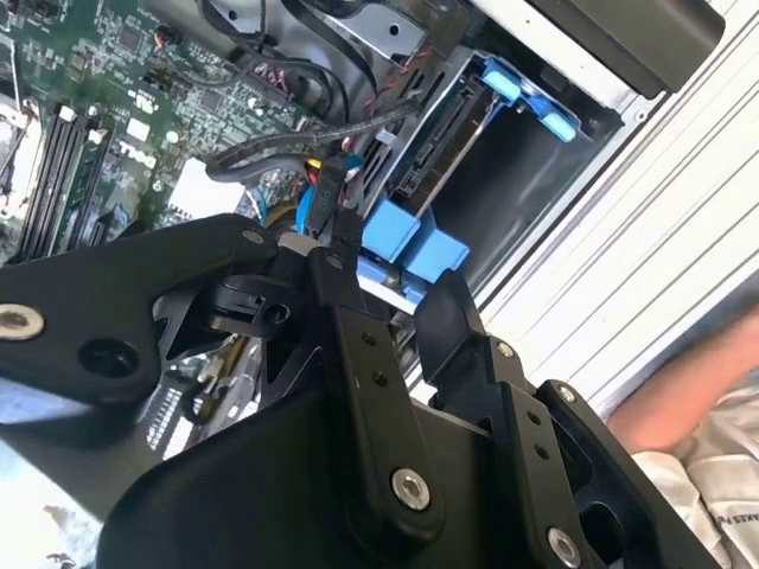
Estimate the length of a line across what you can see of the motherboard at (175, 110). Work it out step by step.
Physical size: about 17.2 cm
Edges: (42, 127), (286, 96)
Apparent size = sqrt((286 - 42)^2 + (127 - 96)^2) = 246 px
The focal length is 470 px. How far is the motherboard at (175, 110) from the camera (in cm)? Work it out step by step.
Distance = focal length * physical size / apparent size = 470 * 17.2 / 246 = 32.9 cm
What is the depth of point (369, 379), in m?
0.080
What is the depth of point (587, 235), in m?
0.400
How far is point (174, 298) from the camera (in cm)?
8.5
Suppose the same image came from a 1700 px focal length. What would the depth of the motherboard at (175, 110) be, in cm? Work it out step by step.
Distance = focal length * physical size / apparent size = 1700 * 17.2 / 246 = 118.9 cm
